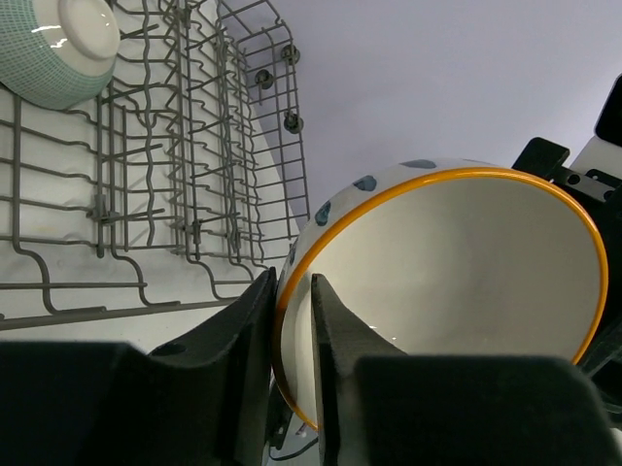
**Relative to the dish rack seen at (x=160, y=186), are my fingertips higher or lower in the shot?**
Lower

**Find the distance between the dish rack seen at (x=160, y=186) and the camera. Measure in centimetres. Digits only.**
42.6

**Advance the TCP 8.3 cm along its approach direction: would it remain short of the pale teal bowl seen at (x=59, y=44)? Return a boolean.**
True

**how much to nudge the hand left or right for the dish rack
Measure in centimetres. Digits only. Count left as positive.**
+16.4

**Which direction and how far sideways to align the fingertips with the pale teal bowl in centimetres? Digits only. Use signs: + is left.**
+18.0

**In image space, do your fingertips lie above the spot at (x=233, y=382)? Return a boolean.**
True

